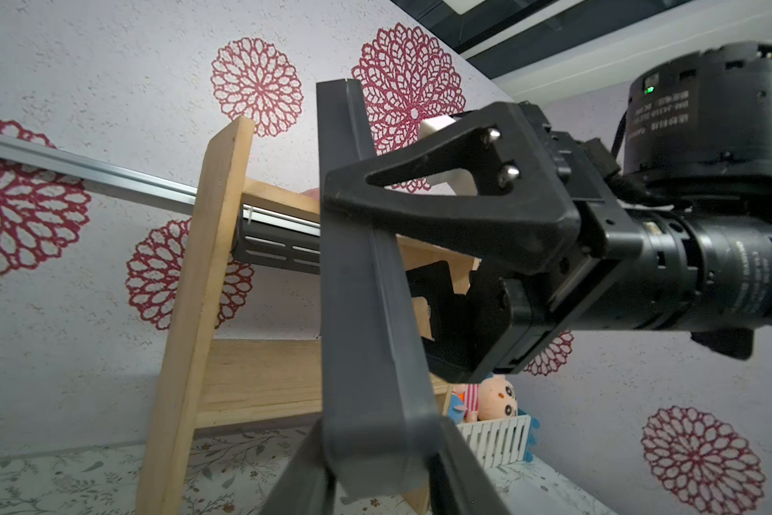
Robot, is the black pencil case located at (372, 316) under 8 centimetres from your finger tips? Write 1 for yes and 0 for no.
1
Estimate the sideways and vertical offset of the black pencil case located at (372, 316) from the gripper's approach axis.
left 0.5 centimetres, up 3.6 centimetres
